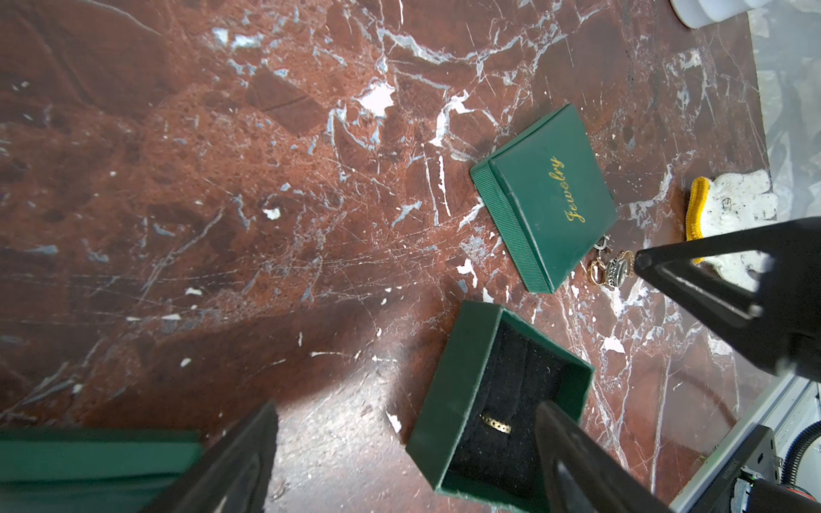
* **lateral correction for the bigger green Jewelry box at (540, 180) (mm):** 78 right
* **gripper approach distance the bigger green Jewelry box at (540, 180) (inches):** 4.3
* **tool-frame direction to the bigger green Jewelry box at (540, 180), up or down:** up
